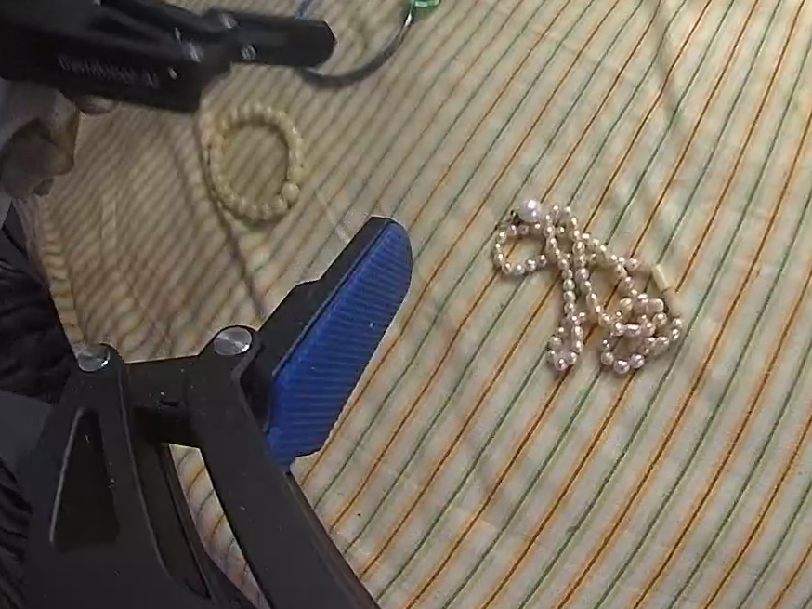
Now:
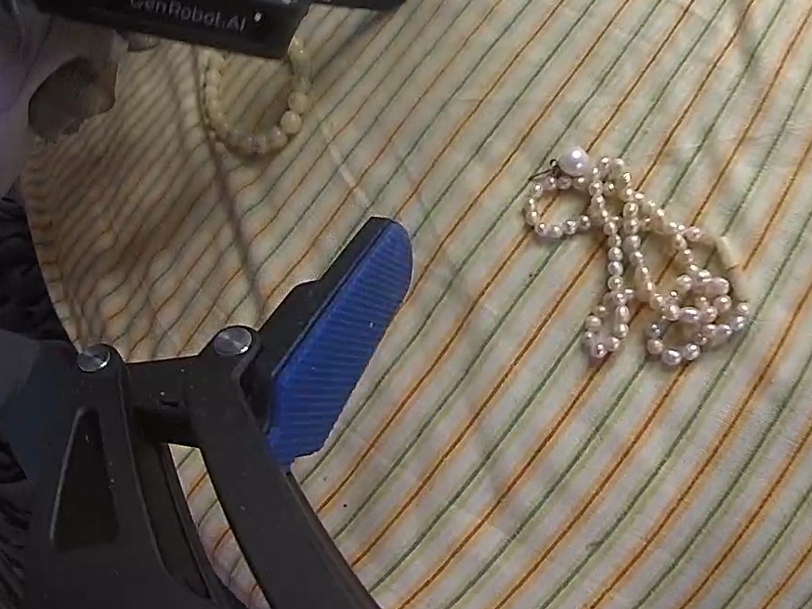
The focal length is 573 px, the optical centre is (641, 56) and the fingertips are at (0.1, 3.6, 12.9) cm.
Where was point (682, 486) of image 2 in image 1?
[640, 474]
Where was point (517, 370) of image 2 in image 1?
[496, 385]
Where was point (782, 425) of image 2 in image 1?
[721, 418]
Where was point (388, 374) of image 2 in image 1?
[389, 397]
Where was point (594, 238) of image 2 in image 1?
[550, 273]
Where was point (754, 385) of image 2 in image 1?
[693, 386]
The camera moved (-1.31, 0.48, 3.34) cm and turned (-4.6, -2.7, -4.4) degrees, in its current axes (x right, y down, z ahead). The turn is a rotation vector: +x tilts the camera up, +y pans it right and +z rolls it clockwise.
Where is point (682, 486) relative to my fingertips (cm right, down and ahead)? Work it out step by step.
Same point in image 1: (640, 474)
Lens distortion: large, but it has little effect on this depth
Corrected for the turn = (640, 474) rotated by (4.6, 2.7, 4.4) degrees = (638, 407)
Disparity in y = 407 - 486 = -79 px
Pixels from centre = 407 - 56 = 351 px
Depth = (focal length · move down - pixels from centre · move ahead) / disparity = (573 · 0.48 - 351 · 3.34) / (-79) = (275.04 - 1172.34) / (-79) = -897.3 / (-79) = 11.4 cm
Right of the camera ≈ 1.0 cm
Down from the camera ≈ 10.8 cm
Offset = (right, down, depth) - fingertips = (1.0, 10.8, 11.4) - (0.1, 3.6, 12.9) = (0.9, 7.2, -1.5) cm
Is that point where the fingertips would close? no
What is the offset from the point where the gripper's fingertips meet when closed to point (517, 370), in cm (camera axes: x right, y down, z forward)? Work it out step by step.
Same point in image 1: (496, 385)
Lens distortion: too large to triangulate
Depth by eye ≈ 13.4 cm
Right of the camera ≈ -3.3 cm
Down from the camera ≈ 8.4 cm
Offset = (right, down, depth) - fingertips = (-3.3, 8.4, 13.4) - (0.1, 3.6, 12.9) = (-3.4, 4.8, 0.5) cm
Is that point where the fingertips would close? no
